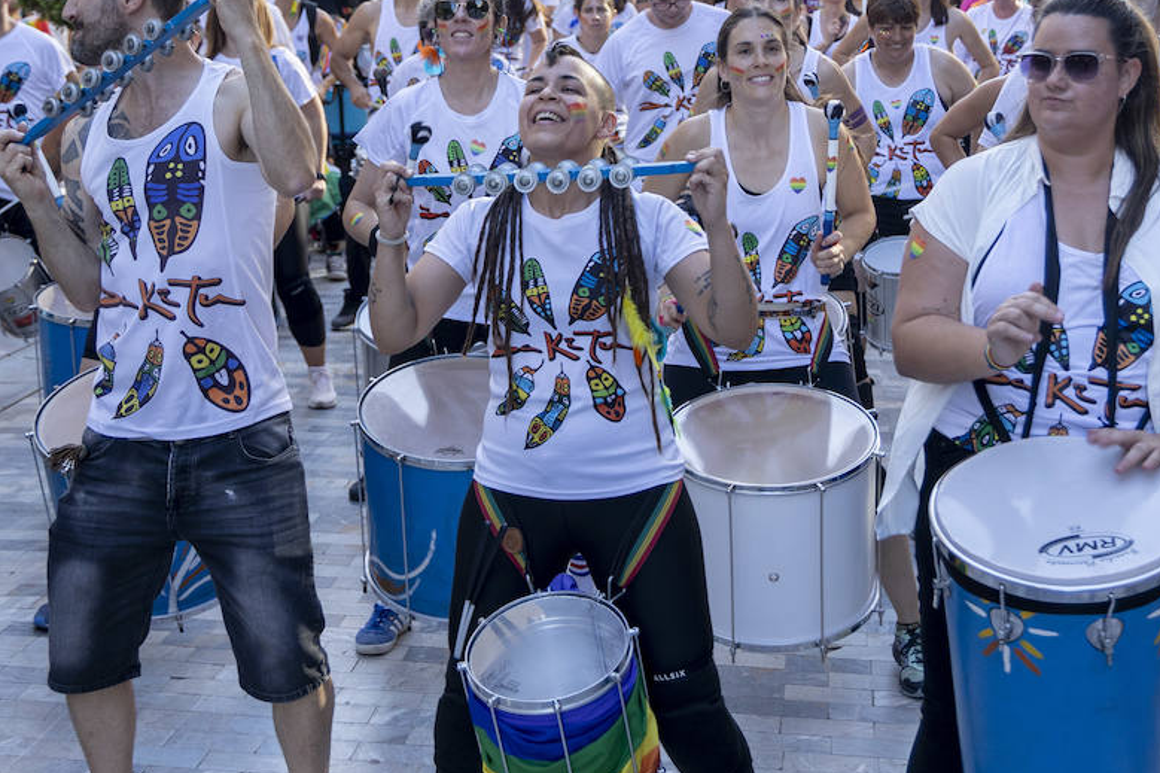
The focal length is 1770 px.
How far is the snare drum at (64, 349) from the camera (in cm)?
580.1
